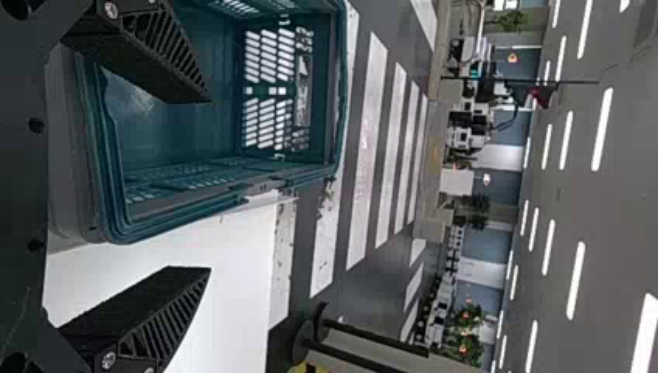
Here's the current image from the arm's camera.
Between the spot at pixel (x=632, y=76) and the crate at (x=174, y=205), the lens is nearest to the crate at (x=174, y=205).
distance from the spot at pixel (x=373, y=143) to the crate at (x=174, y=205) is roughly 11 feet
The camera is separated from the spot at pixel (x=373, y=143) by 12 feet.
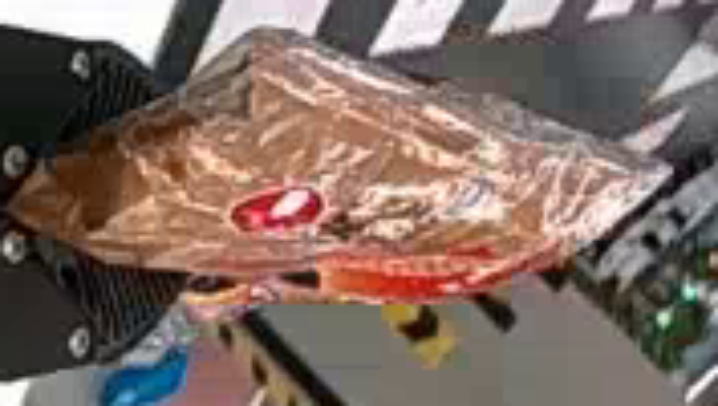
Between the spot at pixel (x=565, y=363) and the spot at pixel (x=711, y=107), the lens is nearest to the spot at pixel (x=565, y=363).
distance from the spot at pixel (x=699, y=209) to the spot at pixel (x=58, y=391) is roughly 31 feet
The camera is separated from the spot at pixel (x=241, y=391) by 14 feet.
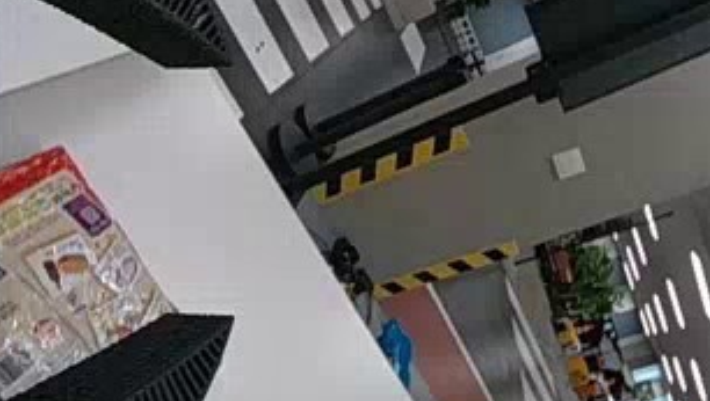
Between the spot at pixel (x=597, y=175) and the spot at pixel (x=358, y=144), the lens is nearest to the spot at pixel (x=597, y=175).
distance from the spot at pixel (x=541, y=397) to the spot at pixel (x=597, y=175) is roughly 17 feet
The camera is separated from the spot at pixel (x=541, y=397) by 21 feet.
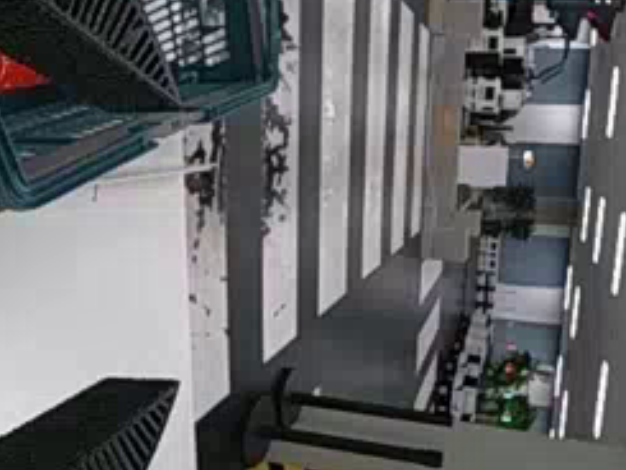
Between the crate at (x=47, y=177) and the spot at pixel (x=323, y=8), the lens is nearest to the crate at (x=47, y=177).
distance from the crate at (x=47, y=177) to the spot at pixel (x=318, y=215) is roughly 10 feet
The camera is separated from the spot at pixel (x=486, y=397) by 34 feet.
